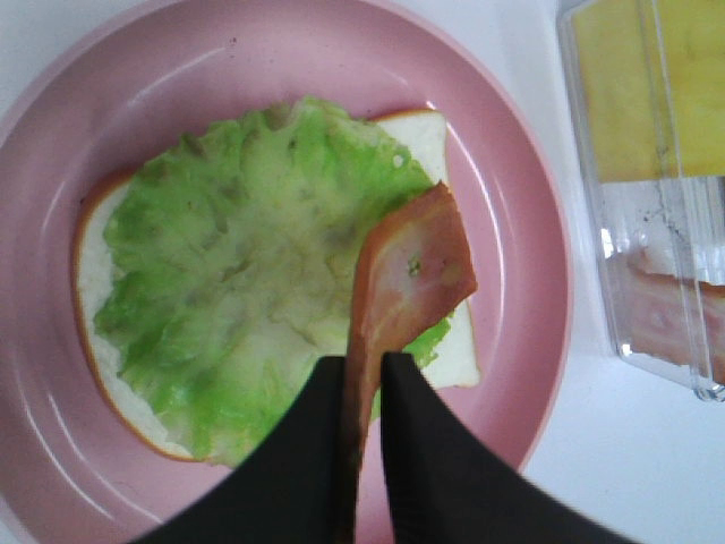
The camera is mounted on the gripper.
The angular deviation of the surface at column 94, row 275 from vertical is 61 degrees.
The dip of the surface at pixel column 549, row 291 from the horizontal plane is 58 degrees.
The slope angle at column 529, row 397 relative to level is 59 degrees.
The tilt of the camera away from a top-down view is 27 degrees.
